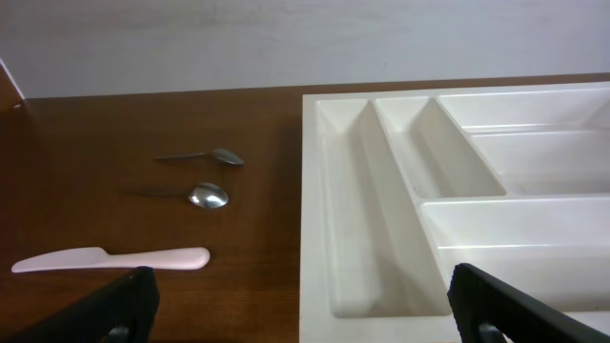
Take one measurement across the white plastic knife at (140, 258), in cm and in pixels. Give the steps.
Physical size ~ 17.5 cm
Edges: (22, 260), (209, 257)
Size in the image = sqrt((209 - 22)**2 + (260 - 257)**2) = 187 px
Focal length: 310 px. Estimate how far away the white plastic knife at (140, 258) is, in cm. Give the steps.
Depth = focal length * physical size / size in the image = 310 * 17.5 / 187 = 29.0 cm
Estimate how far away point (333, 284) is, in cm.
25.0
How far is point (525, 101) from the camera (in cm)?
40.8
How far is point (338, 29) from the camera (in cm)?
51.9
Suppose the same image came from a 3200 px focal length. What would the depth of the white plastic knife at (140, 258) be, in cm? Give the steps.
Depth = focal length * physical size / size in the image = 3200 * 17.5 / 187 = 299.5 cm
